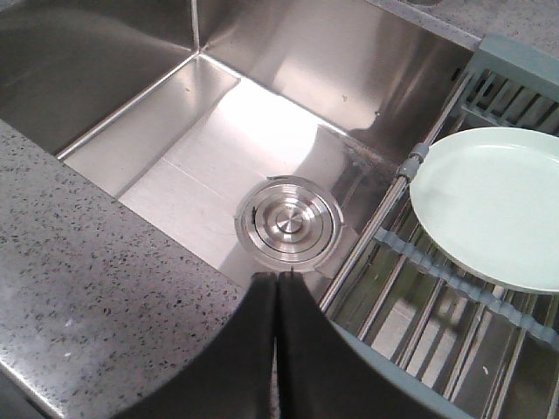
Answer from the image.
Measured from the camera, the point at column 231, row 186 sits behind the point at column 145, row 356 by 32.5cm.
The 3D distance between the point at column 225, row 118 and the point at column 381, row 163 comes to 22.9cm.
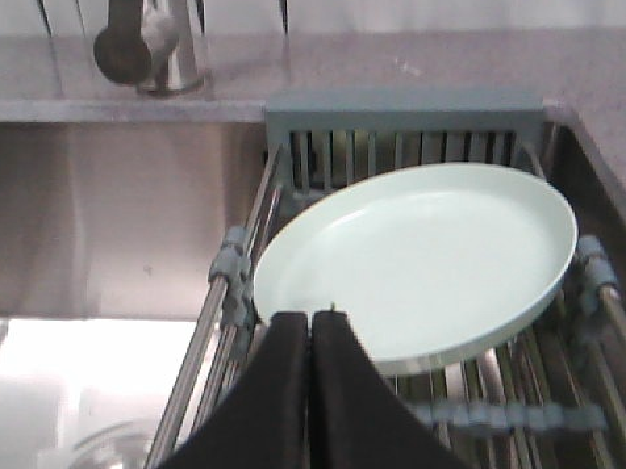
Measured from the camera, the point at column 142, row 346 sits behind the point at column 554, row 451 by 25.7cm.
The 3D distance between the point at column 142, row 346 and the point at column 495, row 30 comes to 42.2cm.
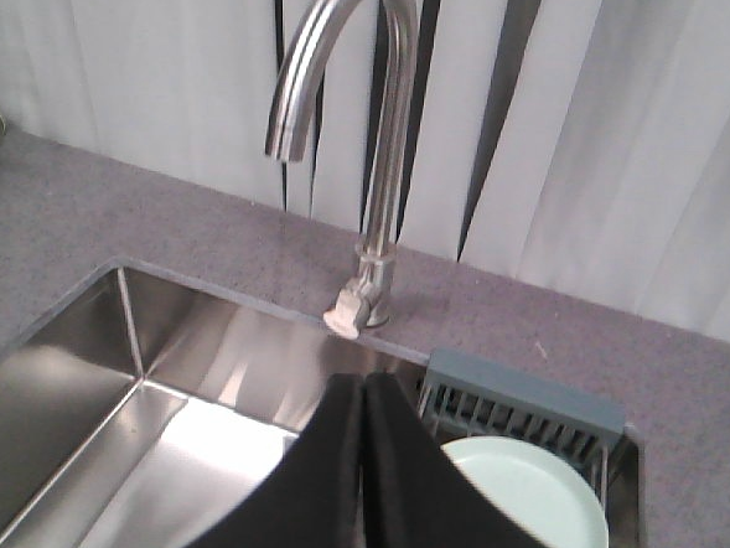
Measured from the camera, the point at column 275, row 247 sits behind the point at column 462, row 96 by 11.9cm.
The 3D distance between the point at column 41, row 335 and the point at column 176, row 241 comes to 18.3cm.
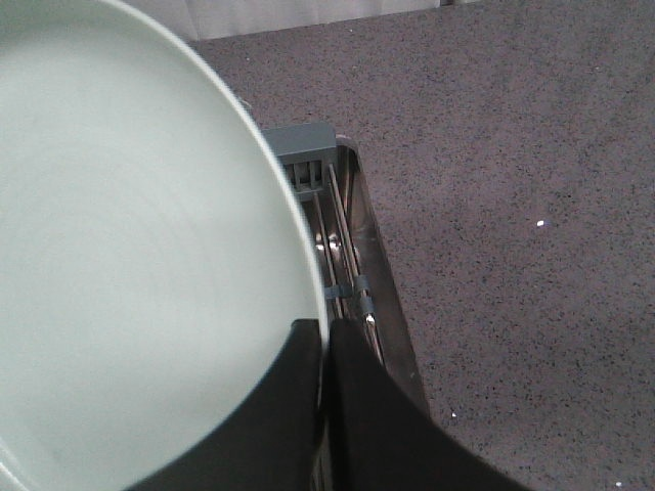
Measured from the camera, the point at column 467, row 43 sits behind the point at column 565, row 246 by 13.8cm.
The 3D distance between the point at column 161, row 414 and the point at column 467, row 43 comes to 53.8cm.
